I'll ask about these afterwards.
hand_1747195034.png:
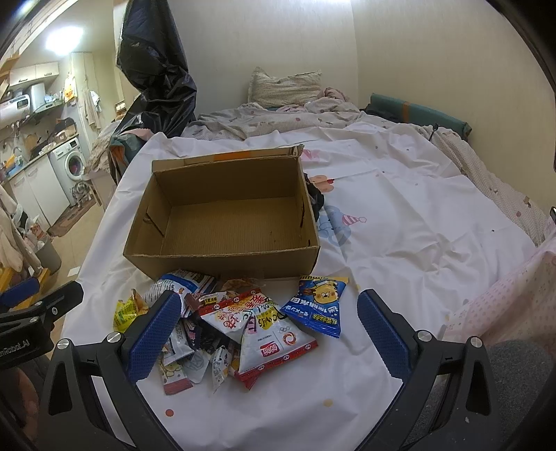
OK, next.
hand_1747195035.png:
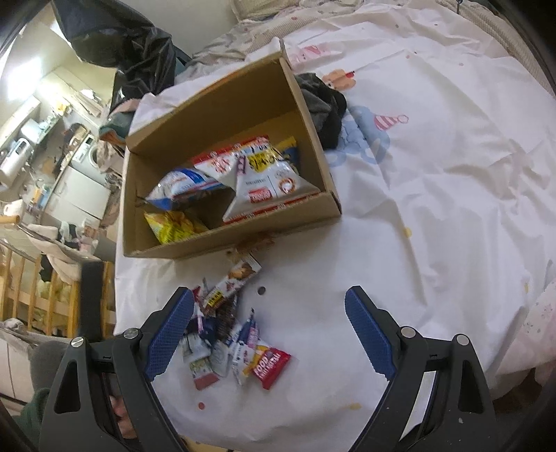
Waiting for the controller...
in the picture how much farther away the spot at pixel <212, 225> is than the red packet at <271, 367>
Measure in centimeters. 13.5
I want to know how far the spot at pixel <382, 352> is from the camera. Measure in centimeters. 6.4
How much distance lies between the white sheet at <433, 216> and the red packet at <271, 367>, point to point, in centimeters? 22.0
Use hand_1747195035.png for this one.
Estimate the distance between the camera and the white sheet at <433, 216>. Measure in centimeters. 16.8
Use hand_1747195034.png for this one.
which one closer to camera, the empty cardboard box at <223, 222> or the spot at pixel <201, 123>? empty cardboard box at <223, 222>
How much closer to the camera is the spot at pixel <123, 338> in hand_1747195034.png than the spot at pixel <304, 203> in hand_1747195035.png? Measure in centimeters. 9.7
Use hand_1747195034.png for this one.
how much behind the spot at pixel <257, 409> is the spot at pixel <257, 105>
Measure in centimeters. 111.6
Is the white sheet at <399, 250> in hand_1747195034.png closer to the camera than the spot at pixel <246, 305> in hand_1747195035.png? Nope.
